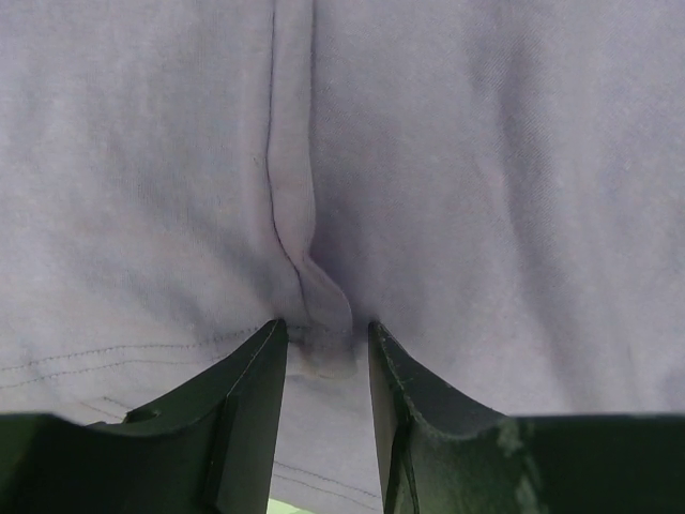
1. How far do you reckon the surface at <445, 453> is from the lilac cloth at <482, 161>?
0.098 m
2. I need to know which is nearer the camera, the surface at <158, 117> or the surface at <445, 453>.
the surface at <445, 453>
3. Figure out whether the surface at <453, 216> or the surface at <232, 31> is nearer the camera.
the surface at <232, 31>
